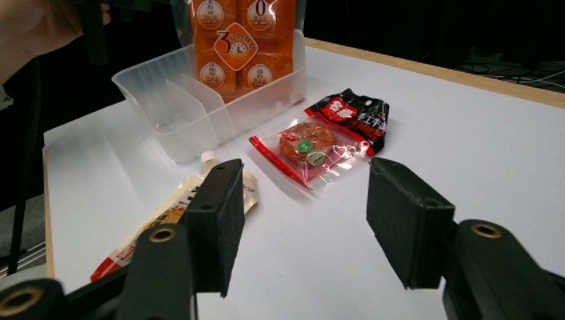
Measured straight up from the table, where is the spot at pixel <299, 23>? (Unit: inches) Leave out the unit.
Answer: 3.9
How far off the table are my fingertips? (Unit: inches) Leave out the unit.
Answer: 5.1
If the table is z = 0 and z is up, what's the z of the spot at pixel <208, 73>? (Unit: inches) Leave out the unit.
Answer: 2.4
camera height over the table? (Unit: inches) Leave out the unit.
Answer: 8.1
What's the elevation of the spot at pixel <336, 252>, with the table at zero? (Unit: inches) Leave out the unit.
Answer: 0.0
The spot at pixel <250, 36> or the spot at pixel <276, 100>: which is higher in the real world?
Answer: spot at pixel <250, 36>
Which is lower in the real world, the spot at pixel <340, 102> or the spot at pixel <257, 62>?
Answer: spot at pixel <340, 102>
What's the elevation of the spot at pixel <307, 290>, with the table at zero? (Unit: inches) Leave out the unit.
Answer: 0.0
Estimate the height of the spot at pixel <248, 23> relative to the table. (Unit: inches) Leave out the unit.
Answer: 4.5
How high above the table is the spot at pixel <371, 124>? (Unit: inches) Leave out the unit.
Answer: 0.7
